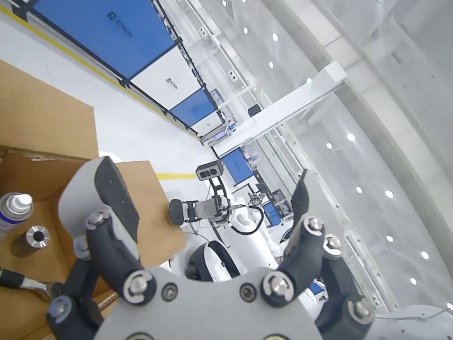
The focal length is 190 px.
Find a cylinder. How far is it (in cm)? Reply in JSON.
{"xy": [35, 238], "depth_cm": 28.5}
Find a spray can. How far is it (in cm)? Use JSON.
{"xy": [13, 208], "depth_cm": 23.5}
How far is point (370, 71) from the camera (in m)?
4.44
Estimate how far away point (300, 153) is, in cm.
710.6
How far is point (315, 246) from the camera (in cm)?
7.3
